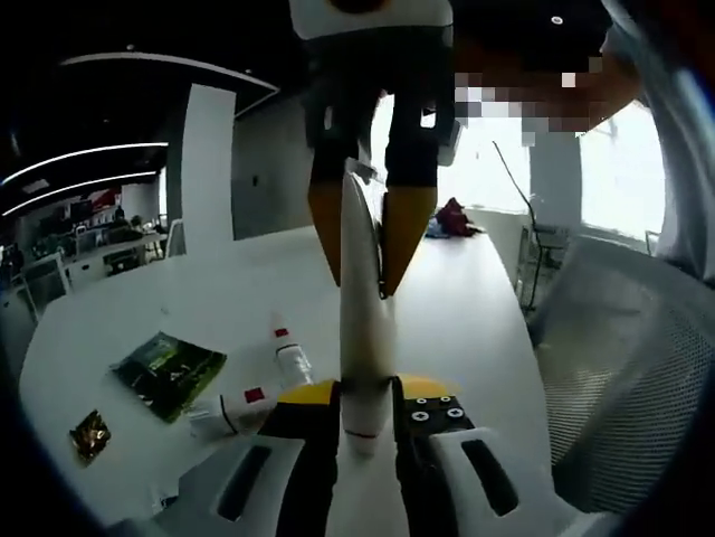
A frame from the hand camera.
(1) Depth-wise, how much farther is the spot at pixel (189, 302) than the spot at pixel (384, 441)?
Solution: The camera's distance to the spot at pixel (189, 302) is greater than its distance to the spot at pixel (384, 441) by 22.9 centimeters.
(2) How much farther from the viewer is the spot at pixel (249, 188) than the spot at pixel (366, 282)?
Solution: The difference in camera distance, the spot at pixel (249, 188) minus the spot at pixel (366, 282), is 307.8 centimeters.
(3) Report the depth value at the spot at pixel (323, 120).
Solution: In camera coordinates, the spot at pixel (323, 120) has a depth of 10.2 centimeters.
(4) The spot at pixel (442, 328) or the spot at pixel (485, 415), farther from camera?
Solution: Comparing the spot at pixel (485, 415) and the spot at pixel (442, 328), the more distant object is the spot at pixel (442, 328).
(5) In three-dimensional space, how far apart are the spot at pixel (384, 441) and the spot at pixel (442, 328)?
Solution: The spot at pixel (384, 441) and the spot at pixel (442, 328) sit about 19.8 centimeters from each other.
